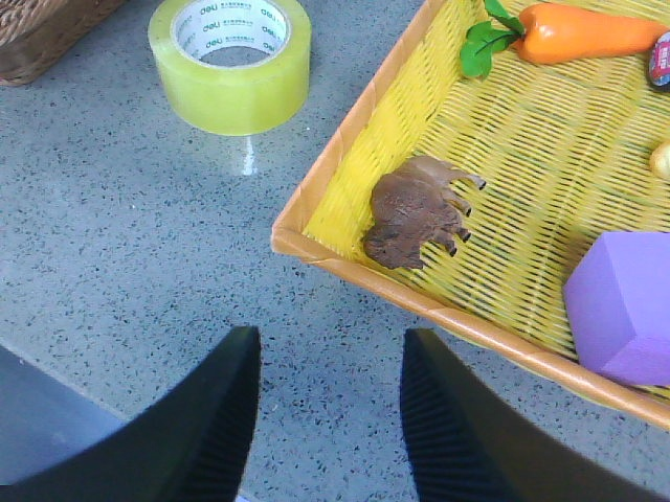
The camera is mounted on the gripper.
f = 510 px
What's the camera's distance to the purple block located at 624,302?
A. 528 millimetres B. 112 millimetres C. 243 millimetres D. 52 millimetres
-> C
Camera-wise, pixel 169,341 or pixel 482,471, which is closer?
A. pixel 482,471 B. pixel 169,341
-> A
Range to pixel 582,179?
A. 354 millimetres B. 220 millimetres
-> A
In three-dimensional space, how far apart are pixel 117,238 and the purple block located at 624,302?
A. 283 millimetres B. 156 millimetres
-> A
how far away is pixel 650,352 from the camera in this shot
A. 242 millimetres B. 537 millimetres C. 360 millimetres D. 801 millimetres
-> A
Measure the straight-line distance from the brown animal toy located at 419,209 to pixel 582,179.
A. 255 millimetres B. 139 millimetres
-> B
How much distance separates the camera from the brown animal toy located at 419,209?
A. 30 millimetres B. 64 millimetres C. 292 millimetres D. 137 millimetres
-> C
